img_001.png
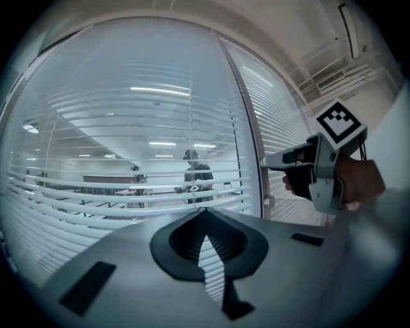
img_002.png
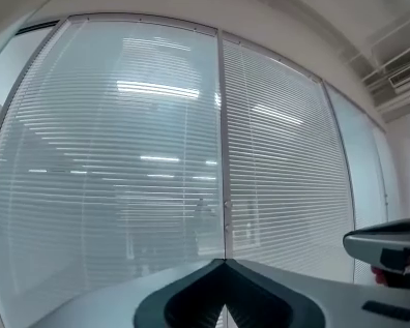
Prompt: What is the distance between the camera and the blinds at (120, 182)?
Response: 49.8 centimetres

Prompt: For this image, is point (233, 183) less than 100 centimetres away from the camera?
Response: yes

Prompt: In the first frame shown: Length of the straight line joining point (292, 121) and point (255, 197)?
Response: 56.2 centimetres

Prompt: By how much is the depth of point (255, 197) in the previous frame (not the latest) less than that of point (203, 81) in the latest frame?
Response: 50.3 centimetres

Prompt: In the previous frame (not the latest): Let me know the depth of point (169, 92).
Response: 17.7 centimetres

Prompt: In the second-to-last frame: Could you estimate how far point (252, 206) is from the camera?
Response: 20.0 centimetres

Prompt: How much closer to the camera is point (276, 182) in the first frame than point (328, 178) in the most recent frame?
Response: 52.1 centimetres

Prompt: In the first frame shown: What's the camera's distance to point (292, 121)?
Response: 43.7 centimetres

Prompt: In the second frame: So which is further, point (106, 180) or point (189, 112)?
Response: point (189, 112)

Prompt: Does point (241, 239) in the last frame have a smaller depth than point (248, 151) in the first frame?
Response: no

